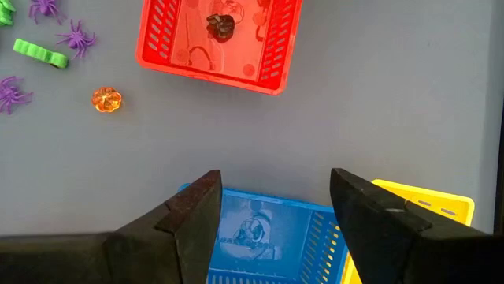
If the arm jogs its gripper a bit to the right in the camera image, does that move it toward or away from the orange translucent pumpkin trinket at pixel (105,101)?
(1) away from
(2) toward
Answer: (1) away from
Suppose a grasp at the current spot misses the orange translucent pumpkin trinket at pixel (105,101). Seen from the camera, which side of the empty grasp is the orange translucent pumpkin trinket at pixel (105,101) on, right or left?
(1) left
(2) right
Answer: (1) left
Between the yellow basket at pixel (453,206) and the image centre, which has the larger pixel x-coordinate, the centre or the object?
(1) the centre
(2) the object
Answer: (2) the object
